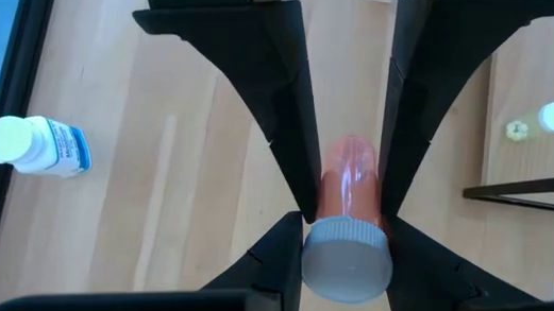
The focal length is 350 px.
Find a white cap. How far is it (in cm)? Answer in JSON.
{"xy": [346, 254], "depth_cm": 9.2}
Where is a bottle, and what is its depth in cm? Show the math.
Pixel: (33, 142)
Edges: (35, 173), (40, 117)
Apparent span = √((40 − 35)² + (173 − 117)²) = 56 px
Actual span ≈ 5.1 cm
Distance = focal length × actual span / apparent span = 350 × 5.1 / 56 = 31.9 cm
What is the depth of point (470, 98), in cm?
41.0
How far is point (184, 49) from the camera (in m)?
0.388
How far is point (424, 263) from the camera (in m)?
0.072
